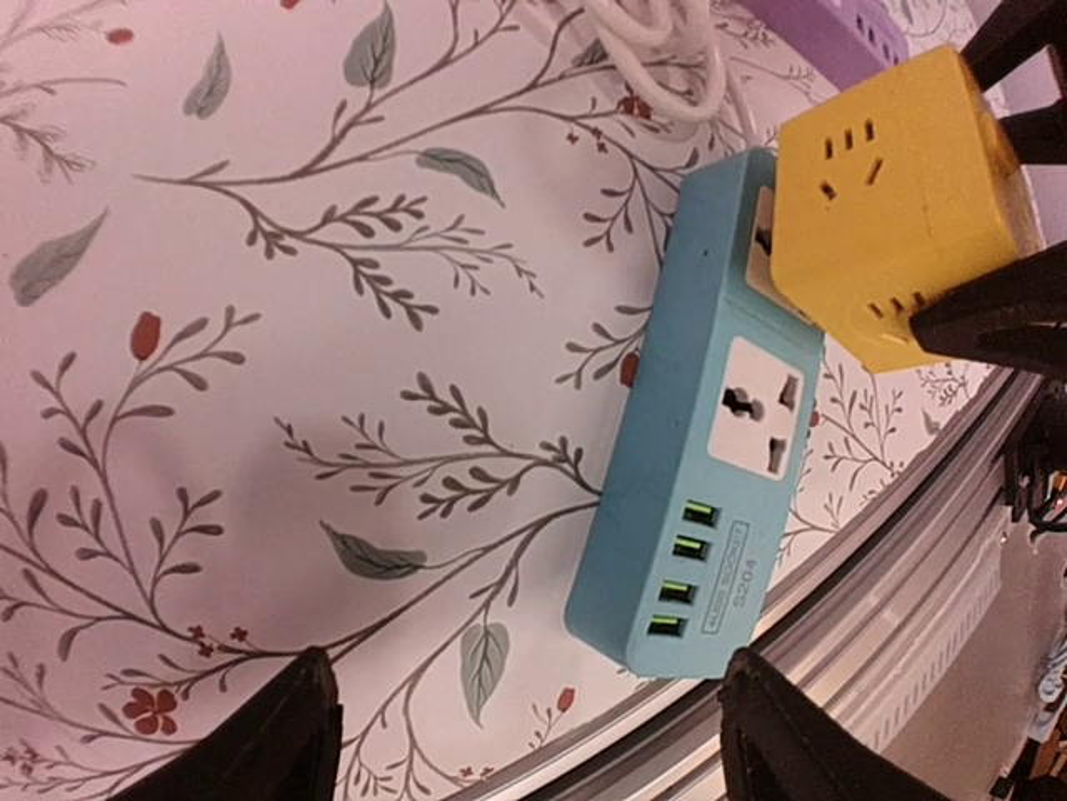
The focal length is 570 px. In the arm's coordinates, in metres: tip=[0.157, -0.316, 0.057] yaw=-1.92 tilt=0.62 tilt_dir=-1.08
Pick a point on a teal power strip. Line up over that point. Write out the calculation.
Teal power strip: at (679, 558)
Spot straight below the gripper: (438, 592)
Error right in the image ≈ 0.055 m
Error up in the image ≈ 0.010 m
Image right, in the arm's axes = (cos(yaw), sin(yaw)) = (cos(-1.92), sin(-1.92)) = (-0.342, -0.940)
Image up, in the arm's axes = (-sin(yaw), cos(yaw)) = (0.940, -0.342)
Move = error right × image right + error up × image up = 0.055 × (-0.342, -0.940) + 0.010 × (0.940, -0.342) = (-0.009, -0.055) m
New position = tip + move = (0.157, -0.316) + (-0.009, -0.055) = (0.148, -0.371) m
Distance to move = √((-0.009)² + (-0.055)²) = 0.056 m
Lined up to begin with (within 0.02 m)? 0.056 ≥ 0.02, so no
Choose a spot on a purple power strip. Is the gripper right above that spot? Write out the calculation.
Purple power strip: at (851, 40)
Spot straight below the gripper: (438, 592)
Error right in the image ≈ 0.170 m
Error up in the image ≈ 0.211 m
Image right, in the arm's axes = (cos(yaw), sin(yaw)) = (cos(-1.92), sin(-1.92)) = (-0.342, -0.940)
Image up, in the arm's axes = (-sin(yaw), cos(yaw)) = (0.940, -0.342)
Move = error right × image right + error up × image up = 0.170 × (-0.342, -0.940) + 0.211 × (0.940, -0.342) = (0.140, -0.232) m
New position = tip + move = (0.157, -0.316) + (0.140, -0.232) = (0.297, -0.548) m
Distance to move = √(0.140² + (-0.232)²) = 0.271 m
Lined up (within 0.02 m)? 0.271 ≥ 0.02, so no
